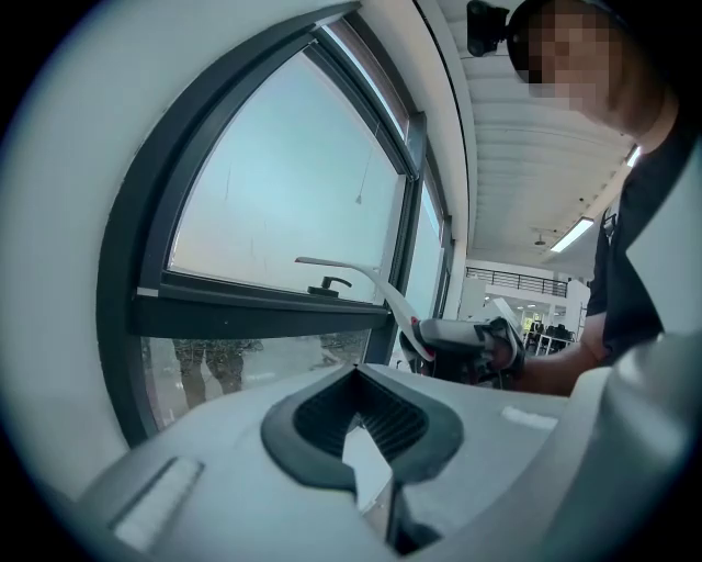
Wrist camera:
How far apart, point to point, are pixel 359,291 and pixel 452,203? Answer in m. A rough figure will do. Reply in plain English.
Straight-line distance, pixel 359,291 to pixel 452,203: 2.14m.
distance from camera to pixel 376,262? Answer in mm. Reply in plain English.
Pixel 376,262 sits 773mm from the camera.
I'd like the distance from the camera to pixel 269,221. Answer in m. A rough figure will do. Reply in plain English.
From the lens, pixel 269,221 is about 0.35m away.
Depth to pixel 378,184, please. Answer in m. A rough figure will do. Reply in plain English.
From the viewpoint of this photo, pixel 378,184 is 0.69m away.
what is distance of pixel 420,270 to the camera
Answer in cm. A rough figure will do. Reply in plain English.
Pixel 420,270 sits 141cm from the camera.
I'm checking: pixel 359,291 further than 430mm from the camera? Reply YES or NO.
YES.
